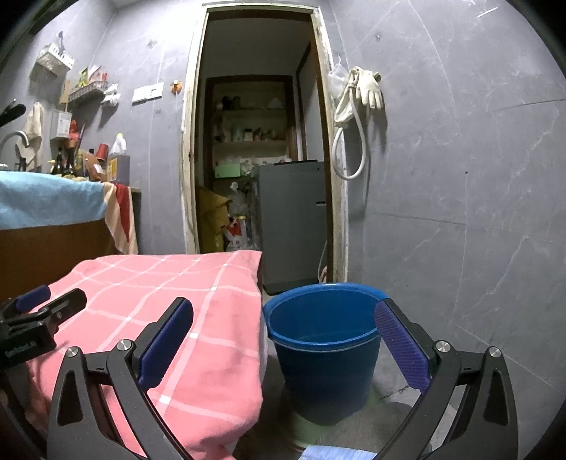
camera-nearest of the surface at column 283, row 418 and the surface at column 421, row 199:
The surface at column 283, row 418.
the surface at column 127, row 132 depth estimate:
0.779 metres.
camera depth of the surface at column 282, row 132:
2.136 metres.
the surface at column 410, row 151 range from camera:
0.633 metres.
